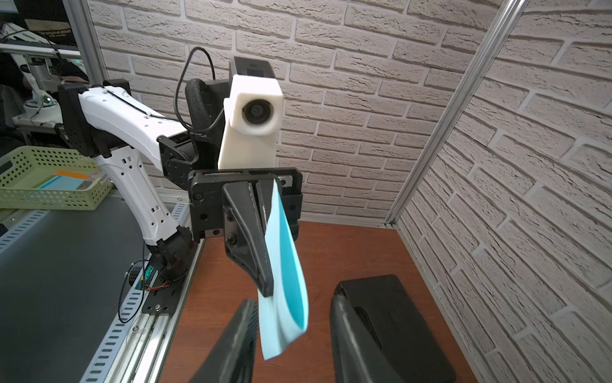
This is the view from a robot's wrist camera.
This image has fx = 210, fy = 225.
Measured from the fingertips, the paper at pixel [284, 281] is 2.1 cm away.
